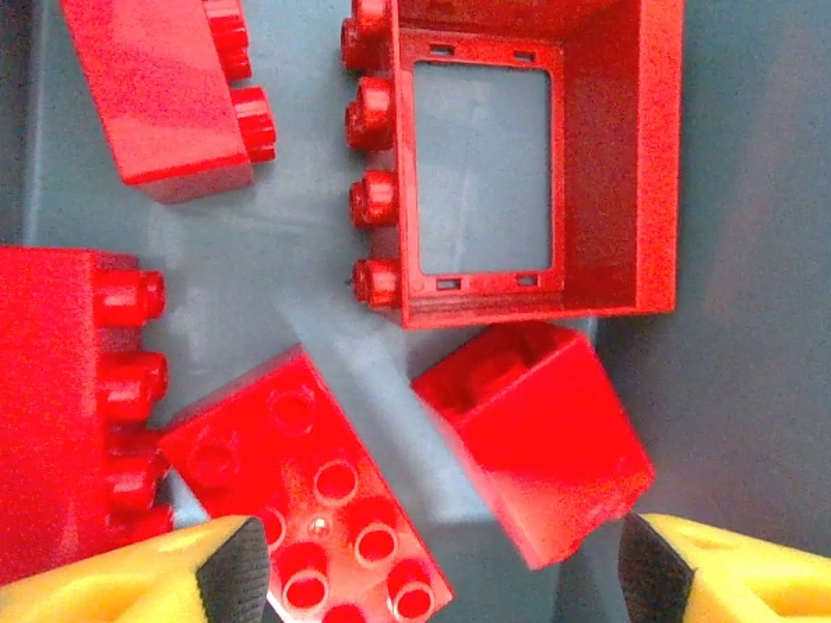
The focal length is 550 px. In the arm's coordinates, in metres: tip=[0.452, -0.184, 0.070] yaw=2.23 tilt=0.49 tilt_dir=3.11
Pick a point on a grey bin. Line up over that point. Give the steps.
Grey bin: pixel (754, 208)
Going straight down, the gripper lands at: (405, 495)
Offset right in the image ≈ 0.060 m
Offset up in the image ≈ 0.058 m
Image right, in the arm's axes = (cos(yaw), sin(yaw)) = (cos(2.23), sin(2.23)) = (-0.612, 0.790)
Image up, in the arm's axes = (-sin(yaw), cos(yaw)) = (-0.790, -0.612)
Move = offset right · image right + offset up · image up = 0.060 · (-0.612, 0.790) + 0.058 · (-0.790, -0.612) = (-0.083, 0.012) m
New position = tip + move = (0.452, -0.184) + (-0.083, 0.012) = (0.369, -0.172) m
Length of the move = √((-0.083)² + 0.012²) = 0.084 m
Lined up before moving (within 0.02 m)? 0.084 ≥ 0.02, so no
